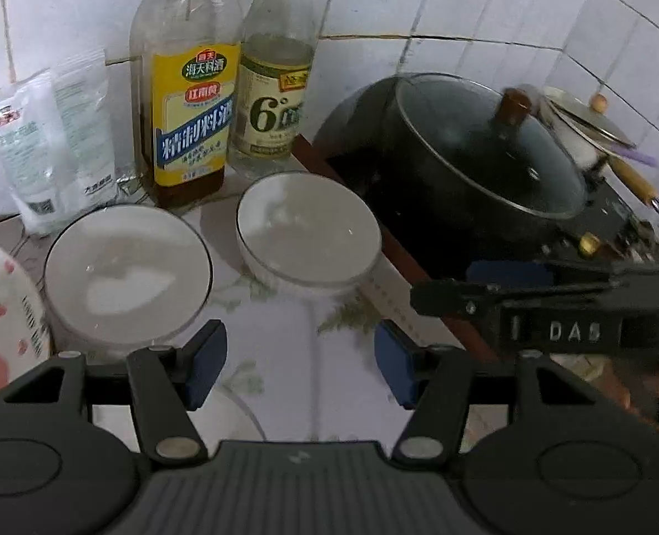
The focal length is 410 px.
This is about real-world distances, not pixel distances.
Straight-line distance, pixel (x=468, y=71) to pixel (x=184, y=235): 22.4 in.
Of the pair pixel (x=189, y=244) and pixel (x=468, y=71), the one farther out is pixel (x=468, y=71).
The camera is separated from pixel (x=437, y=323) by 14.9 in.
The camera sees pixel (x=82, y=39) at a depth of 9.7 in.
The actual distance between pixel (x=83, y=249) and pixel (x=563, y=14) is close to 37.9 in.
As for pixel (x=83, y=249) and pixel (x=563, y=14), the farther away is pixel (x=563, y=14).
